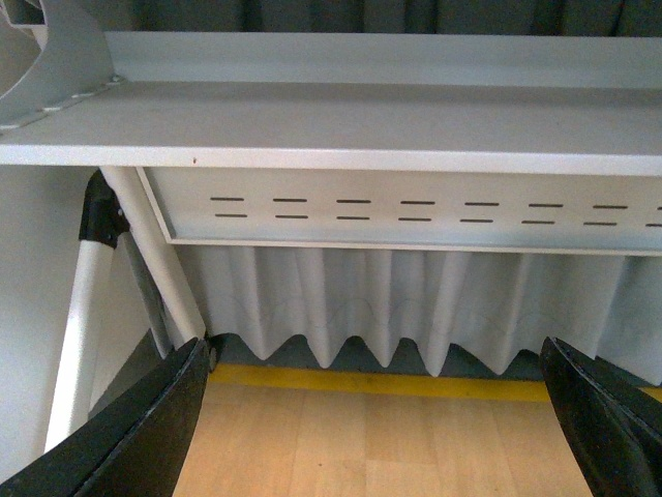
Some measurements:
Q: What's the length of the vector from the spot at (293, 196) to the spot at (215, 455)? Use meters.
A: Roughly 0.448 m.
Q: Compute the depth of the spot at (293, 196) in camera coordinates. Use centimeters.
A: Roughly 52.5 cm.
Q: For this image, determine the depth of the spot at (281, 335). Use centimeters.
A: Roughly 80.8 cm.
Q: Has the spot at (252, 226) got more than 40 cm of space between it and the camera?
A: Yes.
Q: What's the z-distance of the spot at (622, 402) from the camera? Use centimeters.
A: Roughly 7.4 cm.
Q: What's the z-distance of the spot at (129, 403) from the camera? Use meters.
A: Roughly 0.075 m.
